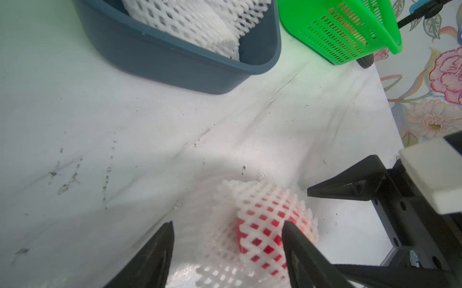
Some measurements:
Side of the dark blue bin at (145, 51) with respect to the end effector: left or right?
Left.
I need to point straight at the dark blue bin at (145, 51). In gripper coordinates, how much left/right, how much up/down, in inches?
Left by 2.1 in / up by 3.5 in.
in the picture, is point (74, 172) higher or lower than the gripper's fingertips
Higher.
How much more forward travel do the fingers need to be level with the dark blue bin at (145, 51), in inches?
2.1 in.
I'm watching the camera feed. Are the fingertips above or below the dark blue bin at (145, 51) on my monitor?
Below.
